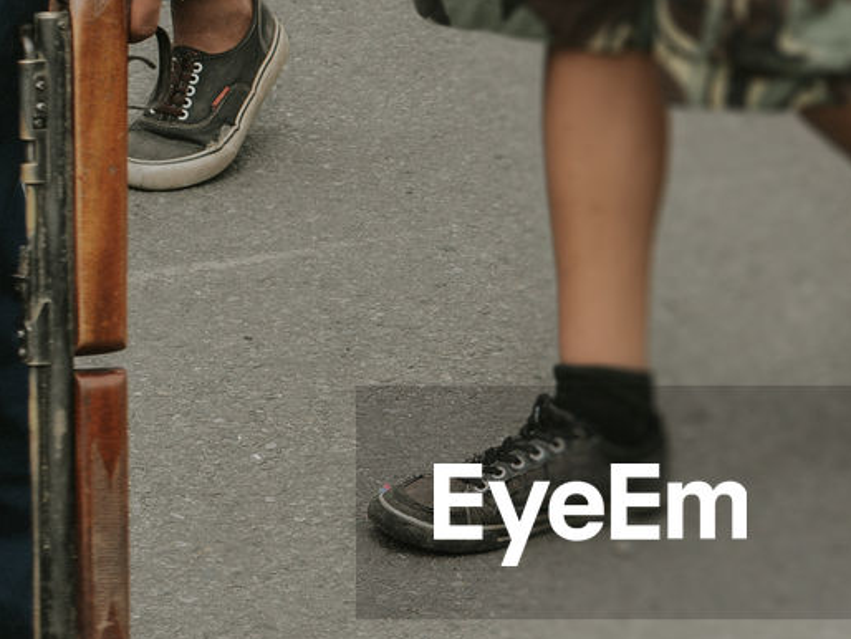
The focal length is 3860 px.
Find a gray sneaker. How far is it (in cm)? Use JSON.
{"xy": [202, 106], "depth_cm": 269.7}
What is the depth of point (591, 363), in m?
2.746
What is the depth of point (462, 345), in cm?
271.0
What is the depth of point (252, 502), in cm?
274.9
